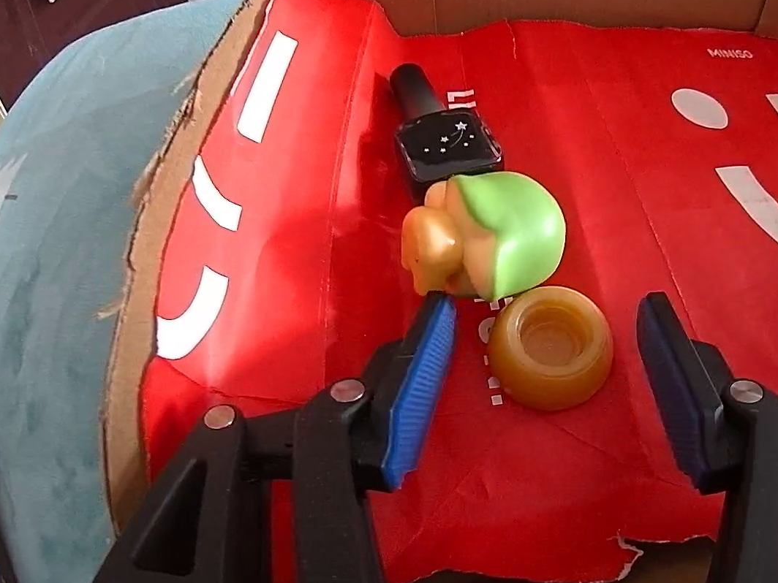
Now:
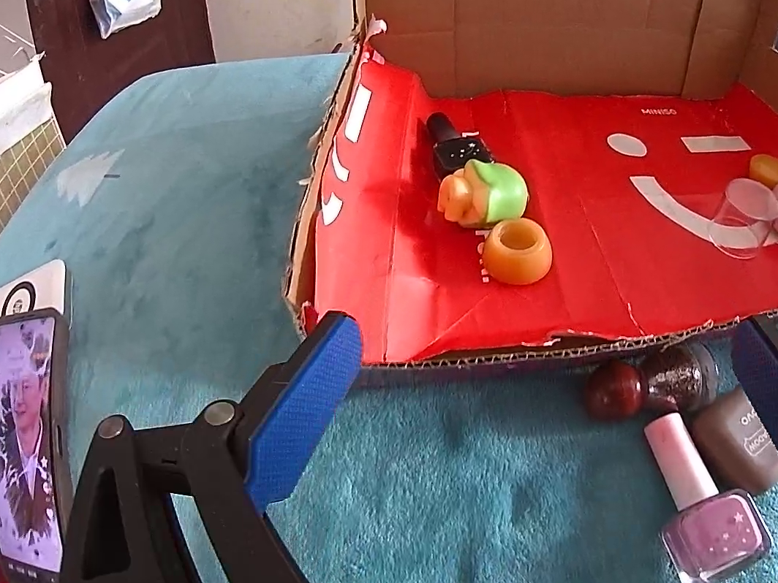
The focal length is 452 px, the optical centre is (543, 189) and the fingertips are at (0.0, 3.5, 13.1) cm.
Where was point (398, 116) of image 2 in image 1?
[341, 75]
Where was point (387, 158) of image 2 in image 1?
[316, 158]
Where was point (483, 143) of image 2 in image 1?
[480, 119]
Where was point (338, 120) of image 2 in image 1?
[215, 110]
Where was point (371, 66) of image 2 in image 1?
out of view
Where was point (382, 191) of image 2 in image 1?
[300, 235]
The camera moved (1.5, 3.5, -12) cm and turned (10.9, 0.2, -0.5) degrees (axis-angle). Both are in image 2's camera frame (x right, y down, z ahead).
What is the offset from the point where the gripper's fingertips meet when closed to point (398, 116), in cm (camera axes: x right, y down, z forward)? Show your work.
Same point in image 1: (341, 75)
Lens distortion: too large to triangulate
Estimated depth ~ 29.3 cm
Right of the camera ~ -9.9 cm
Down from the camera ~ -4.9 cm
Offset = (right, down, depth) - fingertips = (-9.9, -4.9, 29.3) - (0.0, 3.5, 13.1) = (-9.9, -8.4, 16.2) cm
Would closing now pinch that exact spot? no
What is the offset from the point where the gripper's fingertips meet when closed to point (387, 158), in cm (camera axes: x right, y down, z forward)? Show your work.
Same point in image 1: (316, 158)
Lens distortion: large, but it mostly cancels out here
With the camera's turn undone = (316, 158) rotated by (-10.9, -0.2, 0.5) degrees = (313, 242)
Shift in y = 242 - 158 = 84 px
Pixels from centre = 242 - 189 = 53 px
Depth = (focal length * move down - pixels from centre * move ahead) / shift = (452 * 3.5 - 53 * (-12)) / 84 = (1582 - (-636)) / 84 = 2218 / 84 = 26.4 cm
Right of the camera ~ -9.5 cm
Down from the camera ~ -1.8 cm
Offset = (right, down, depth) - fingertips = (-9.5, -1.8, 26.4) - (0.0, 3.5, 13.1) = (-9.5, -5.3, 13.3) cm
Would closing now pinch that exact spot? no
